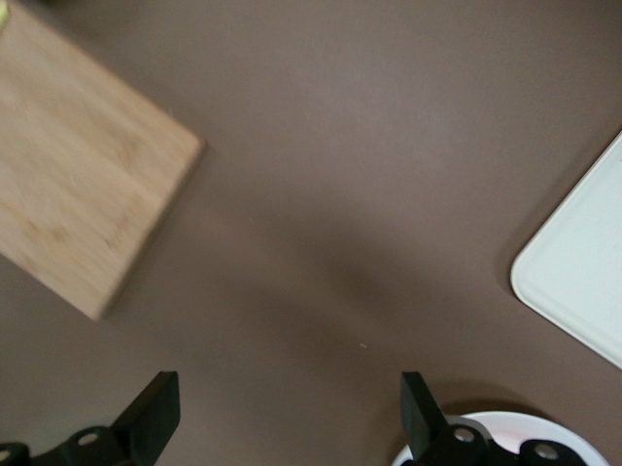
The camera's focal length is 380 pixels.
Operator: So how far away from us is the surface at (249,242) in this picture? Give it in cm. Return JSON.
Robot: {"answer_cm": 39.2}
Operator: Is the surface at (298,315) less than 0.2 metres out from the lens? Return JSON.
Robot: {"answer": false}
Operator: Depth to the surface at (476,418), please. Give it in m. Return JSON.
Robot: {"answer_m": 0.368}
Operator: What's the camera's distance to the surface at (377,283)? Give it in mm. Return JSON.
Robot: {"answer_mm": 382}
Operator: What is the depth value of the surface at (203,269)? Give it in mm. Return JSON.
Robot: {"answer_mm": 403}
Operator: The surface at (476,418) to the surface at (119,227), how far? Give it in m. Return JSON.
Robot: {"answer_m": 0.413}
